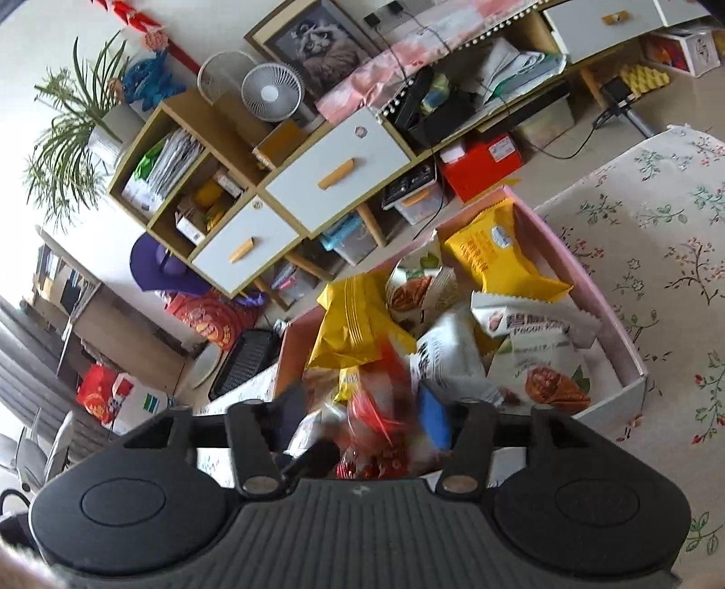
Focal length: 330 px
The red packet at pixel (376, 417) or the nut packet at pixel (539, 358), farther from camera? the red packet
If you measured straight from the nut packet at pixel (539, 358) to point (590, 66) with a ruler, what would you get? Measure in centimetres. 104.2 cm
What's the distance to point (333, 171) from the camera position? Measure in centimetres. 85.2 cm
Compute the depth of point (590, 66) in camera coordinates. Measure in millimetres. 607 mm
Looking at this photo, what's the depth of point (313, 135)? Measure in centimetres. 81.2 cm
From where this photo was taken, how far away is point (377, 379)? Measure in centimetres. 22.1 cm
